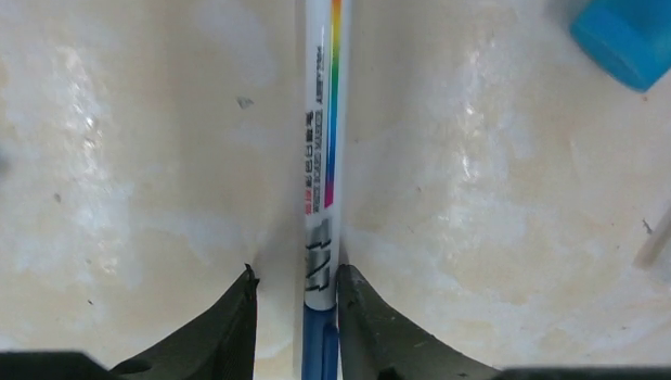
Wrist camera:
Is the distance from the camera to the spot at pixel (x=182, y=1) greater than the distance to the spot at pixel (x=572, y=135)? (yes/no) No
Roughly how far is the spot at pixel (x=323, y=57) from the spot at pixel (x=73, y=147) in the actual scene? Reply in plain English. Around 7.5 centimetres, point to point.
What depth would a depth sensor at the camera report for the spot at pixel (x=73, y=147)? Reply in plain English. 12.9 centimetres.
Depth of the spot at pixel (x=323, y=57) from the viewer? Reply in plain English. The spot at pixel (x=323, y=57) sits about 12.0 centimetres away.
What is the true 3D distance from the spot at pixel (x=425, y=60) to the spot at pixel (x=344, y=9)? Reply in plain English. Around 2.6 centimetres, point to point.
